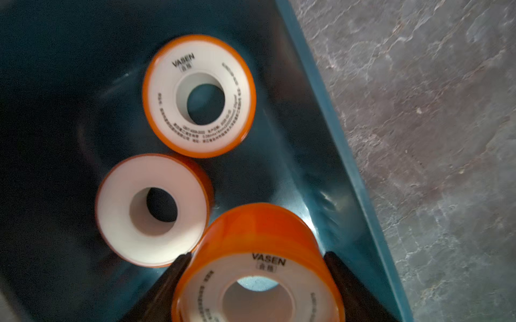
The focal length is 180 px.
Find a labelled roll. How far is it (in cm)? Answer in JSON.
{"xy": [196, 61], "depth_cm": 11.1}
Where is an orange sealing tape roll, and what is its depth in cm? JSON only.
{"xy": [149, 242], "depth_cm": 11.7}
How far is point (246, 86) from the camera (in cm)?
11.4
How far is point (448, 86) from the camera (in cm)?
14.9
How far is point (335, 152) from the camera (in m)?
0.084
